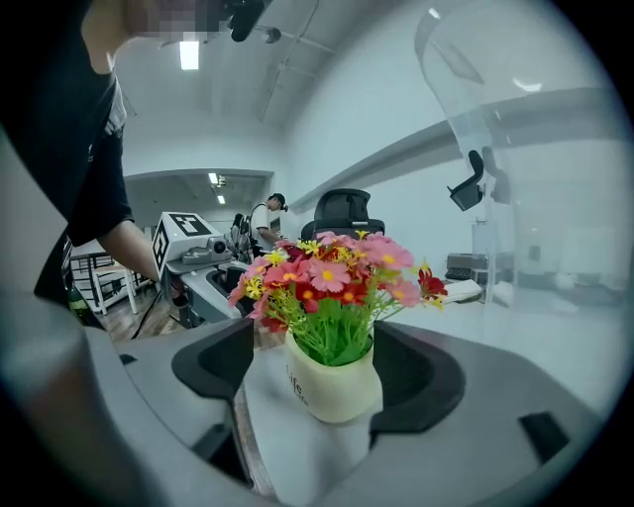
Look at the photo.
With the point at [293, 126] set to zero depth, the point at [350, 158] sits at -0.830 m.
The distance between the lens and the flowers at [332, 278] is 0.101 m.
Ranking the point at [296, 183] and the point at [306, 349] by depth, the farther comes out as the point at [296, 183].
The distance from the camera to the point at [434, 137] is 0.591 m.
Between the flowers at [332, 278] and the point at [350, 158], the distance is 1.259 m.
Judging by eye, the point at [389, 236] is 1.017 m from the camera.
